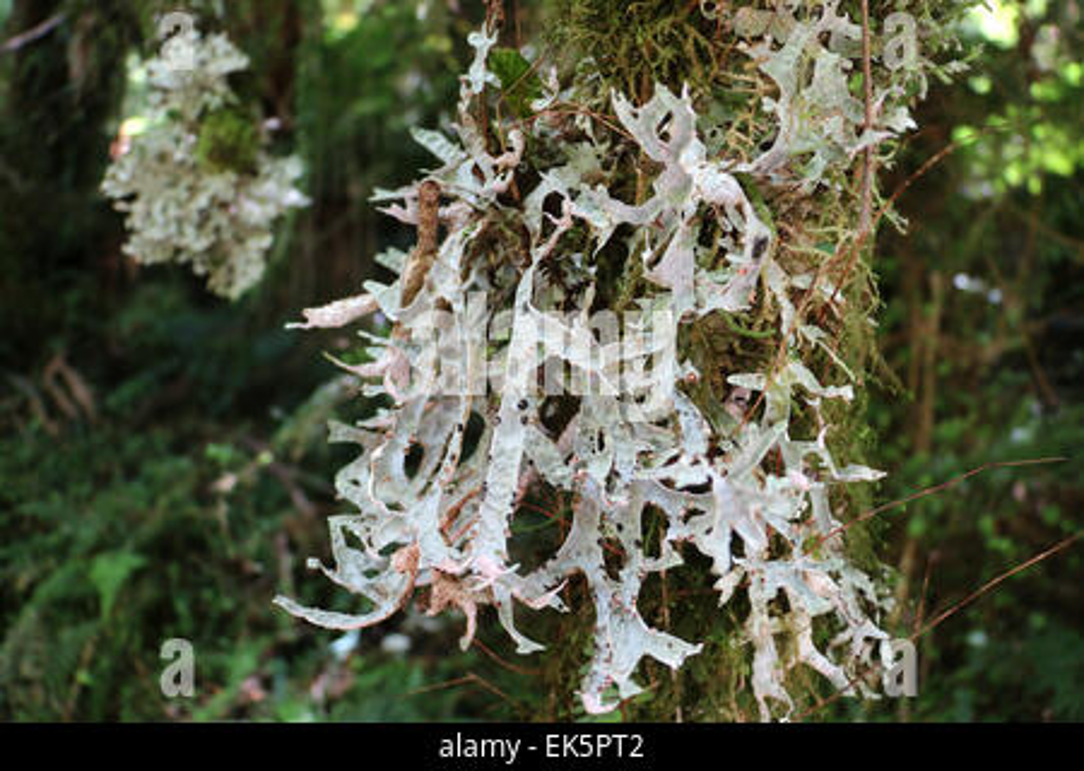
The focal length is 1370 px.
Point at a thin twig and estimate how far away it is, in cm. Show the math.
Pixel: (933, 490)
Opposite edges: (817, 538), (1068, 458)
Size in the image = √((1068 - 817)² + (538 - 458)²) = 263 px
Actual size ≈ 9.8 cm
Depth = focal length · actual size / size in the image = 1370 · 9.8 / 263 = 51.0 cm
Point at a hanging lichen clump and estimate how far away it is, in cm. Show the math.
Pixel: (201, 169)
Opposite edges: (184, 32), (218, 292)
Size in the image = √((218 - 184)² + (292 - 32)²) = 262 px
Actual size ≈ 15.6 cm
Depth = focal length · actual size / size in the image = 1370 · 15.6 / 262 = 81.6 cm
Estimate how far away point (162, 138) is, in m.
0.803
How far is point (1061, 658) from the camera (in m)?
0.886
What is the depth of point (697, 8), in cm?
49.5
